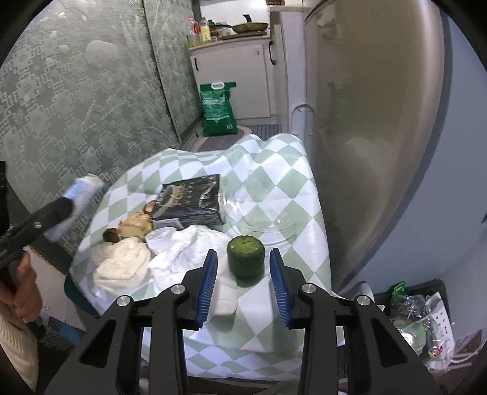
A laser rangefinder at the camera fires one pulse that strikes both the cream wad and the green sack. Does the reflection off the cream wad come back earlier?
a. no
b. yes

b

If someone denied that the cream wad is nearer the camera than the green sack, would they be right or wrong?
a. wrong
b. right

a

